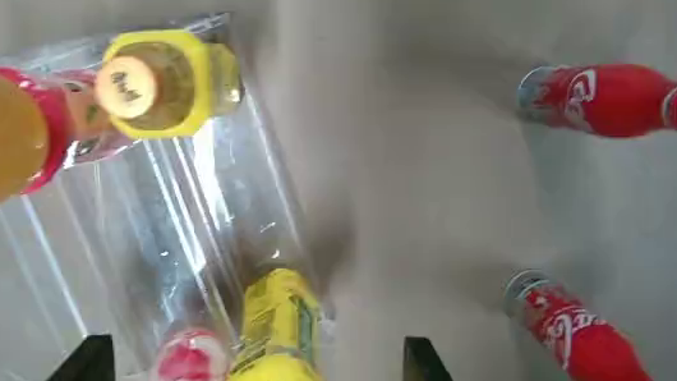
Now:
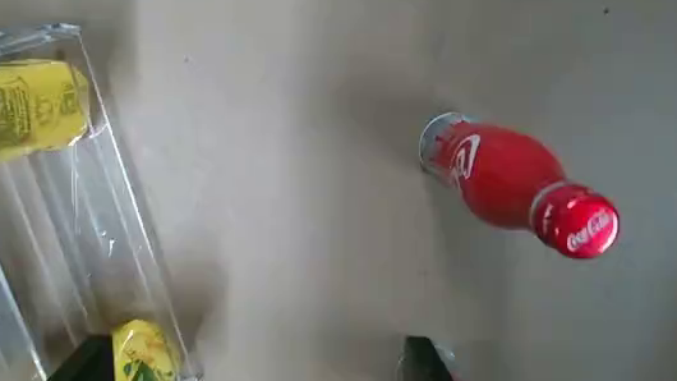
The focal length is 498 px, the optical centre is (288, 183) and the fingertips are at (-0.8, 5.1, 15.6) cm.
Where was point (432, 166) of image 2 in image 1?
[536, 108]
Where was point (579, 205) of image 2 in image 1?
out of view
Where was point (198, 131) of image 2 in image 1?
[330, 99]
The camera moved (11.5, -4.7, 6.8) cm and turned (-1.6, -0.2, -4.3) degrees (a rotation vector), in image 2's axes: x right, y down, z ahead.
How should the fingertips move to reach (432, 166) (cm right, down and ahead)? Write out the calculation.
Same point in image 1: (536, 108)
Lens distortion: small
With the camera's turn undone = (536, 108) rotated by (1.6, 0.2, 4.3) degrees = (545, 113)
Disparity in x = 545 - 432 = 113 px
Pixels from centre = 545 - 288 = 257 px
Depth = (focal length * move right - pixels from centre * move ahead) / disparity = (498 * 11.5 - 257 * 6.8) / 113 = (5727 - 1747.6) / 113 = 3979.4 / 113 = 35.2 cm
Right of the camera = (x - centre x) * depth / focal length = (432 - 288) * 35.2 / 498 = 10.2 cm
Down from the camera = (y - centre y) * depth / focal length = (166 - 183) * 35.2 / 498 = -1.2 cm
From the fingertips = (right, down, depth) - fingertips = (10.2, -1.2, 35.2) - (-0.8, 5.1, 15.6) = (11.0, -6.3, 19.6) cm
Between the fingers? no
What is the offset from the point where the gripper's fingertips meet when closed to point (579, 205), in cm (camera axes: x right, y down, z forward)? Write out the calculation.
Same point in image 1: out of view, so can't triangulate
Estimated depth ≈ 19.5 cm
Right of the camera = (x - centre x) * depth / focal length = (579 - 288) * 19.5 / 498 = 11.4 cm
Down from the camera = (y - centre y) * depth / focal length = (205 - 183) * 19.5 / 498 = 0.9 cm
From the fingertips = (right, down, depth) - fingertips = (11.4, 0.9, 19.5) - (-0.8, 5.1, 15.6) = (12.2, -4.2, 3.9) cm
Between the fingers? no
